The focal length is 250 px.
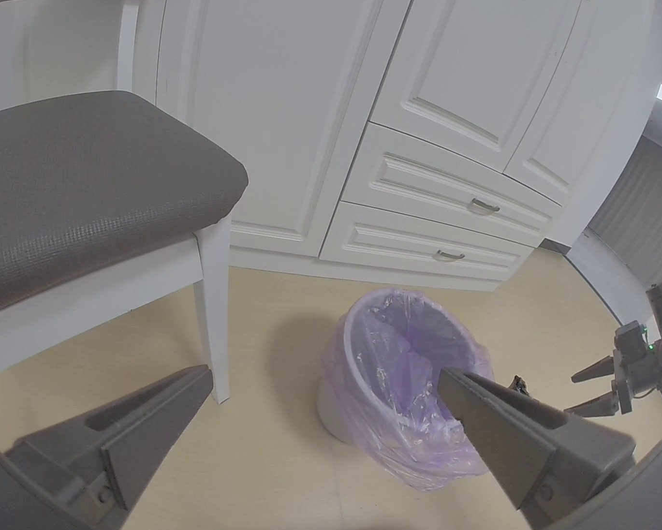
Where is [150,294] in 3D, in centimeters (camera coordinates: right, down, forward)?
(-12.6, 2.2, 15.1)

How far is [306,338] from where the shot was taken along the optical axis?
0.572m

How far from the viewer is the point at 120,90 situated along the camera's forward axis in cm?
24.6

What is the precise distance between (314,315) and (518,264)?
0.812 metres

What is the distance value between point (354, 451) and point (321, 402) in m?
0.131

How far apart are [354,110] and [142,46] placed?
0.404m

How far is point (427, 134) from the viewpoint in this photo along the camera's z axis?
1.521 ft

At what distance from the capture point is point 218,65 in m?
0.322

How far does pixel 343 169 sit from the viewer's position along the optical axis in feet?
1.635

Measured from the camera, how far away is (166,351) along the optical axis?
0.438 metres

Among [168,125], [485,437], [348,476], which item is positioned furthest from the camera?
[348,476]

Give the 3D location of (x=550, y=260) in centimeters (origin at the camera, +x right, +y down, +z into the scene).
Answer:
(171.0, -0.4, 157.5)

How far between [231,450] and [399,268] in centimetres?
62.1

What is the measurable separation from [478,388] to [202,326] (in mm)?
255

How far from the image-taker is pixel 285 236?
0.603 m

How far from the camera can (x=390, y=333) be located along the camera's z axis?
0.383 meters

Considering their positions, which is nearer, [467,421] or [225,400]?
[467,421]

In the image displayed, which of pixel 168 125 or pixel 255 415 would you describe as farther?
pixel 255 415

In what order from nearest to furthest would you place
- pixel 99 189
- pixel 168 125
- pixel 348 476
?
pixel 99 189, pixel 168 125, pixel 348 476

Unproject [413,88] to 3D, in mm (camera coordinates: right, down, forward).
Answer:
(159, -330, 395)

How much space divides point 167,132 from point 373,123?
0.386 metres

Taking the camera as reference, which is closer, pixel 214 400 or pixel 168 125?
pixel 168 125

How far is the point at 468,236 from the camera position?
27.12 inches
